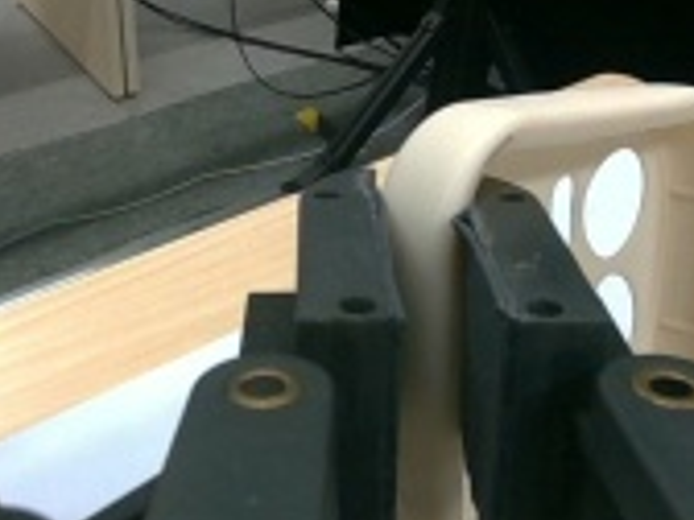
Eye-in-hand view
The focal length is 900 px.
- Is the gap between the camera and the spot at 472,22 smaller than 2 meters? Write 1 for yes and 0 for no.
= 1
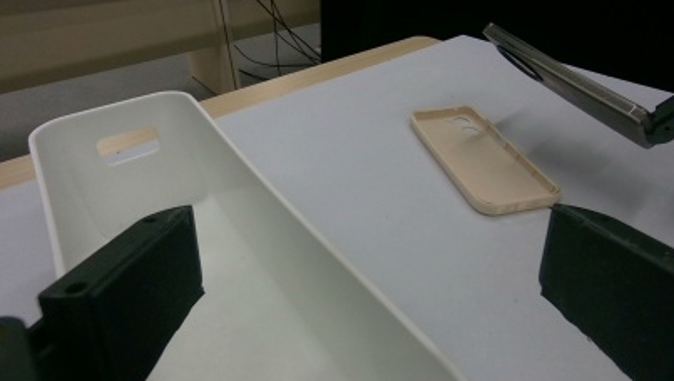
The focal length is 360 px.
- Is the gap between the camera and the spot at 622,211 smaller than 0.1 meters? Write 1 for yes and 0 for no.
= 0
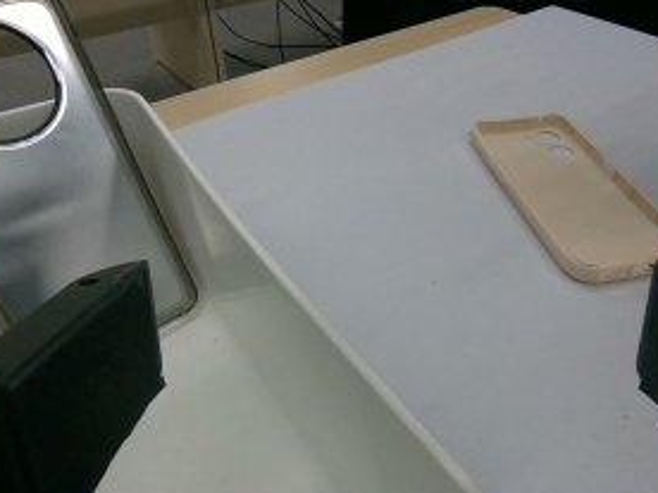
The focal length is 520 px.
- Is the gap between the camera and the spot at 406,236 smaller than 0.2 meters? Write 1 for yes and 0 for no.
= 0
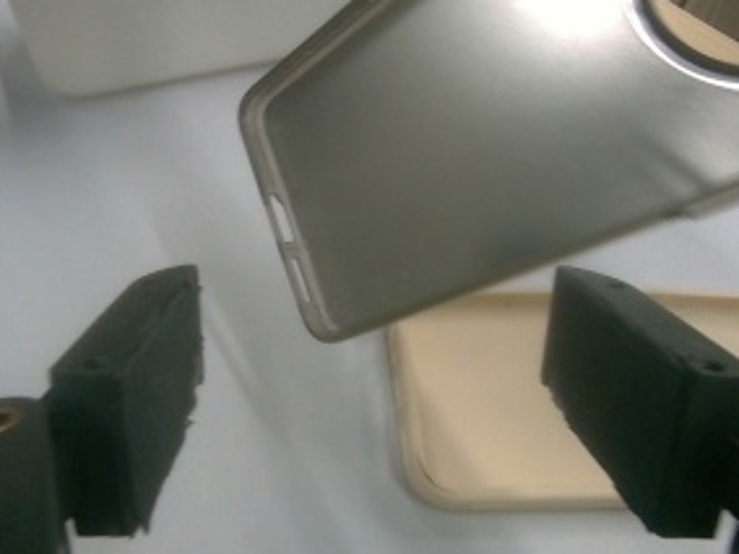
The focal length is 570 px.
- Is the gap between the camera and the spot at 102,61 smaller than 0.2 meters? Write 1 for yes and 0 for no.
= 0
